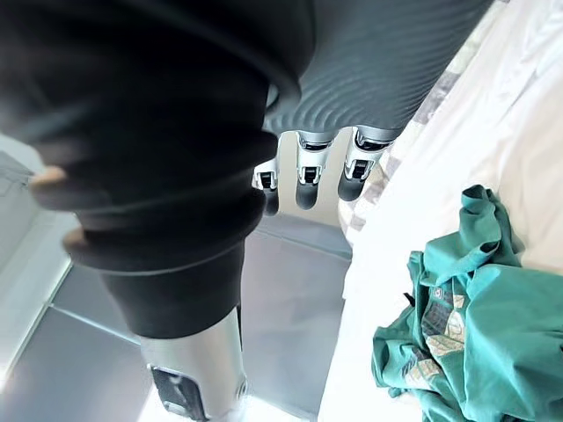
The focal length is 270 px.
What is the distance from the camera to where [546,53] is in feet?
0.954

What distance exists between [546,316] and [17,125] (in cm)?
30.2

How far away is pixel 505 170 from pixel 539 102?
84 mm

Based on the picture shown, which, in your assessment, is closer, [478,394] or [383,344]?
[478,394]

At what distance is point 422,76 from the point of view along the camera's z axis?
0.070 m

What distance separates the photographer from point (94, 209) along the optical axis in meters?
0.049

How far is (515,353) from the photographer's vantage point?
19.0 centimetres

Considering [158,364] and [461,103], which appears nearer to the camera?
[158,364]

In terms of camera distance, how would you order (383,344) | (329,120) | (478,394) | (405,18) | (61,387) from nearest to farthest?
(405,18)
(329,120)
(478,394)
(383,344)
(61,387)

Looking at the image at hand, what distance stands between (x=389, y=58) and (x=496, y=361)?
0.833ft

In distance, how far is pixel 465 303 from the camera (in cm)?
32.3

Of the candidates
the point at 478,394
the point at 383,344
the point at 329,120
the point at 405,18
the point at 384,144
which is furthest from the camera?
the point at 383,344

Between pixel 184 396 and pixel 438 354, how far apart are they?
0.355m

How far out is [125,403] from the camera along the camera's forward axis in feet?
3.957

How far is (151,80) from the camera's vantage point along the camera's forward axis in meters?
0.040

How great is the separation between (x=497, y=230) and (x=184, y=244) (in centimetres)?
35.9

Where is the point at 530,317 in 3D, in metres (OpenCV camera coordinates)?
(0.200, 0.075, 0.203)

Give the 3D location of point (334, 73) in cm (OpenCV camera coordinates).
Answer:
(1.5, -3.6, 6.4)

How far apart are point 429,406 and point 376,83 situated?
1.257ft

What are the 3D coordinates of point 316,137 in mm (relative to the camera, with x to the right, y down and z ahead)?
(21, -42, 133)

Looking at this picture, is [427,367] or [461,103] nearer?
[427,367]

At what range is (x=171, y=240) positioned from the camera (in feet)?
0.171

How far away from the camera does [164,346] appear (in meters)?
0.064
